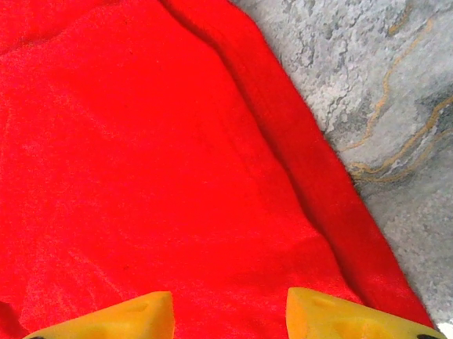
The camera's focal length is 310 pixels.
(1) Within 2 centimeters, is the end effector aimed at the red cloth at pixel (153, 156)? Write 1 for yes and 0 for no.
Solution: 0
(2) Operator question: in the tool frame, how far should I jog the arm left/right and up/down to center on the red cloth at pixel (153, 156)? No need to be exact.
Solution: left 4 centimeters / up 2 centimeters
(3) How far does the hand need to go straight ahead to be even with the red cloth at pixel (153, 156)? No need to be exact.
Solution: 8 centimeters
